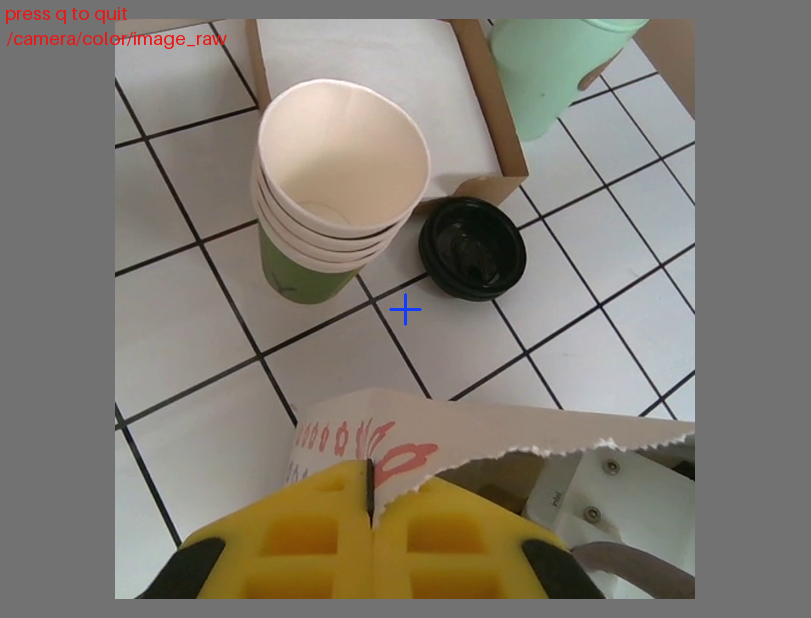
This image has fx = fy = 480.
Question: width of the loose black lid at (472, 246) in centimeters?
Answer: ~9.0 cm.

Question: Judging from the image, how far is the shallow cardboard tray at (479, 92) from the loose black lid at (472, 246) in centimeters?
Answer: ~15.7 cm.

